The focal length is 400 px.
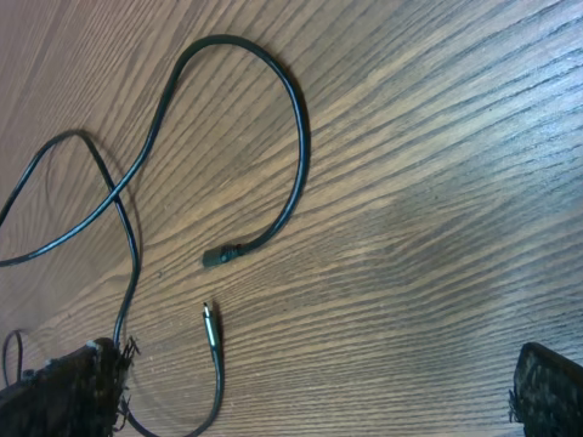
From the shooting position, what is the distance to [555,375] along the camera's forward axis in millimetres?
76

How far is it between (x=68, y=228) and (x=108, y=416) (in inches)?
14.30

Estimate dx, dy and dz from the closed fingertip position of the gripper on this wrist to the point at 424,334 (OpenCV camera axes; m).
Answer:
(0.054, 0.020, 0.084)

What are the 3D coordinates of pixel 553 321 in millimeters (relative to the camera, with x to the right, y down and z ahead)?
(101, 40, 143)

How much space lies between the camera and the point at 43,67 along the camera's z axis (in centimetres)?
38.3

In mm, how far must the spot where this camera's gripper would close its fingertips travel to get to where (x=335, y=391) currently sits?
140

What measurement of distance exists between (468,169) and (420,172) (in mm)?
20

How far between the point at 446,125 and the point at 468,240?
49mm

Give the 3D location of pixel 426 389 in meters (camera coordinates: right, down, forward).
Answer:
(0.065, 0.081, 0.182)

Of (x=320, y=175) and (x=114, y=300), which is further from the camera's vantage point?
(x=114, y=300)

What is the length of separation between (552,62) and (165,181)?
241 millimetres

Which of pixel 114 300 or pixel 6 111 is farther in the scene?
pixel 6 111

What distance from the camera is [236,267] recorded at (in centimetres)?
25.5

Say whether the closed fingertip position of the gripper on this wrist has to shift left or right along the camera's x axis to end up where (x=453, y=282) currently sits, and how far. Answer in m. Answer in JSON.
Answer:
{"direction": "right", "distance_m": 0.062}

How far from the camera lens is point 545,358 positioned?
8.0cm

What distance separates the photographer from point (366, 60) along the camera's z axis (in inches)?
6.88

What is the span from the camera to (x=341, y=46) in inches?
7.15

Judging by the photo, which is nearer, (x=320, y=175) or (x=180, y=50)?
(x=320, y=175)

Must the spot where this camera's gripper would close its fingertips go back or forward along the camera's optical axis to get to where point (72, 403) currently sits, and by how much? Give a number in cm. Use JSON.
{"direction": "back", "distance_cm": 1.7}

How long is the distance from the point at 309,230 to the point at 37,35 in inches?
13.43

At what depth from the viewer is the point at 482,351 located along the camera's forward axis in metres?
0.162

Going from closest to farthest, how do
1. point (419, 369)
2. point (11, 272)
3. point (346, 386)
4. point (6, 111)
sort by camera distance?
1. point (419, 369)
2. point (346, 386)
3. point (6, 111)
4. point (11, 272)

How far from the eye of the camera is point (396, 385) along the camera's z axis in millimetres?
193

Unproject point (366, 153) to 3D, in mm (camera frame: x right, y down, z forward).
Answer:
(35, -30, 183)

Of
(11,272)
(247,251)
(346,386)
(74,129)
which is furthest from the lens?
(11,272)

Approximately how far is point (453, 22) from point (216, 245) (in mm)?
187

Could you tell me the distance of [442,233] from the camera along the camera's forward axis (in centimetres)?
16.5
